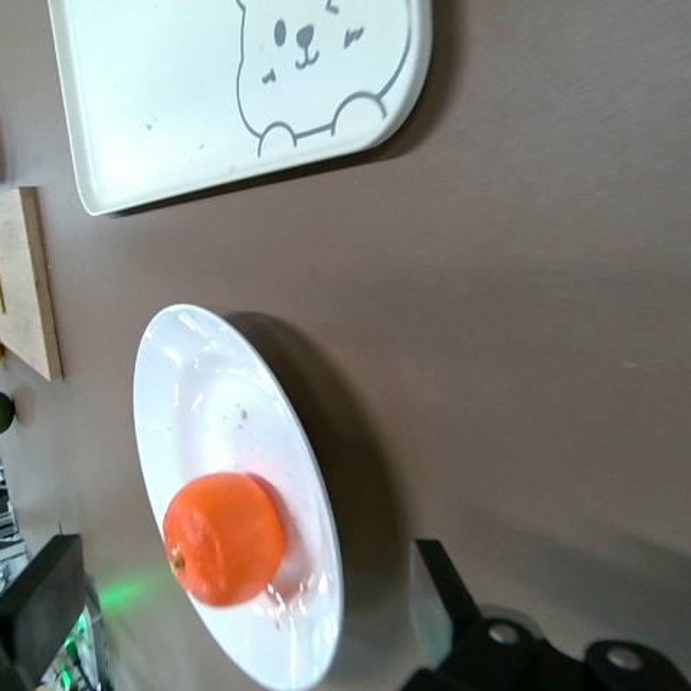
the white plate @ (x=213, y=411) lateral side relative to the gripper:
left
left or right from the fingertips to the orange @ (x=222, y=526):
left
the white plate @ (x=213, y=411) offset from the fingertips along pointing direction (m):
0.204
